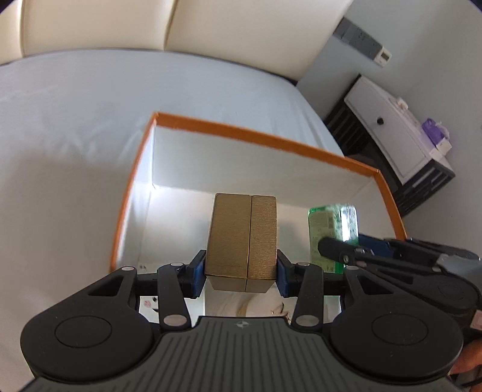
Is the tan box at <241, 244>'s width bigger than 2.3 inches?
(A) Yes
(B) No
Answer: B
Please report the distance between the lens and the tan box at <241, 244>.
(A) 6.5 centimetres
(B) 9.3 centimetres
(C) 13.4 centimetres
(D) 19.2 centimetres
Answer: C
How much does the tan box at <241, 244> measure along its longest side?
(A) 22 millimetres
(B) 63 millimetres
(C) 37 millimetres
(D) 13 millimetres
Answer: B
